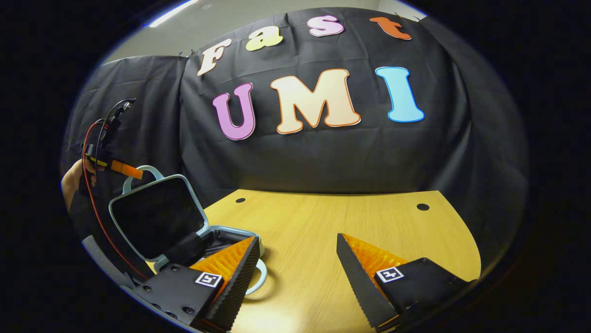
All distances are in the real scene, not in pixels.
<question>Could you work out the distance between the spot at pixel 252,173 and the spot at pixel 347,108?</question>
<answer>61.2 centimetres.</answer>
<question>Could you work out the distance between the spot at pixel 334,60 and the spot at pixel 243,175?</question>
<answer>85.4 centimetres.</answer>
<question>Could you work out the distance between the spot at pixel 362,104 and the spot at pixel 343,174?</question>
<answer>37.6 centimetres.</answer>
